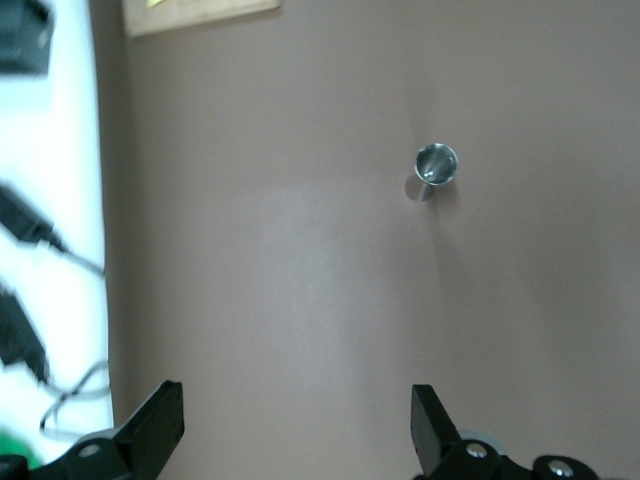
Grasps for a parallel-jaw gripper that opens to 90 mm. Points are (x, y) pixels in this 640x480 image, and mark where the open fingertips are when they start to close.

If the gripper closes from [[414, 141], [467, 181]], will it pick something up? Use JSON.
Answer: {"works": true}

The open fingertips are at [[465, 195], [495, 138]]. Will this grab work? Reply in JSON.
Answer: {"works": false, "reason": "misses"}

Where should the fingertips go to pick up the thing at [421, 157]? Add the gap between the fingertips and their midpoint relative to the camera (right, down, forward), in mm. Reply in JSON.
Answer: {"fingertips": [[417, 190], [451, 145]], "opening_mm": 71, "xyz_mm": [136, -94, 474]}

